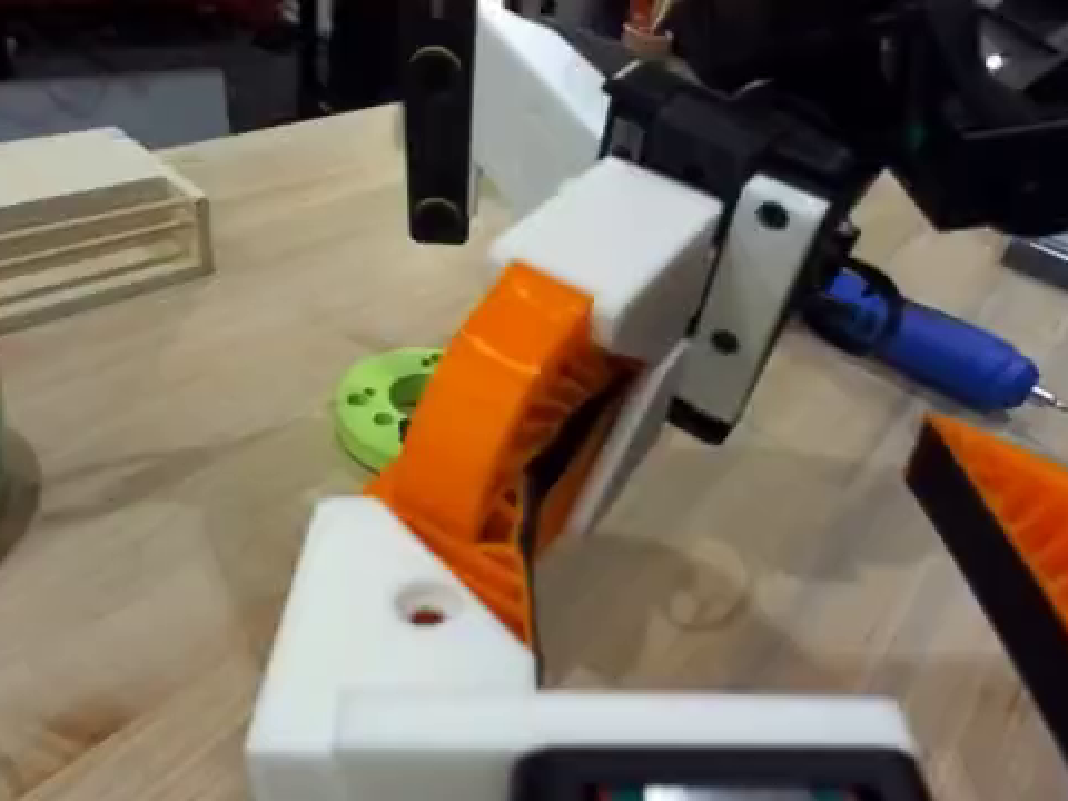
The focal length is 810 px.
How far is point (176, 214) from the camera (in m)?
0.47
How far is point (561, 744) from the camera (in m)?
0.09
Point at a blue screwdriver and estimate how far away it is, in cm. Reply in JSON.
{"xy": [948, 354], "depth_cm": 51.5}
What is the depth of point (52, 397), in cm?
39.4
